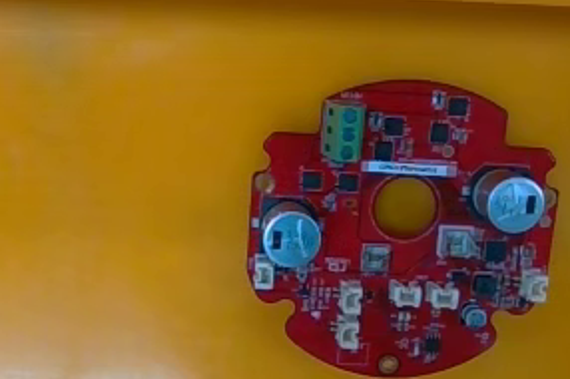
gripper aperture needed for the round red circuit board @ <397, 226>?
1) 0.161 meters
2) 0.289 meters
3) 0.050 meters
4) 0.089 meters

4

Estimate depth: the round red circuit board @ <397, 226>.
1) 0.165 meters
2) 0.083 meters
3) 0.234 meters
4) 0.117 meters

3

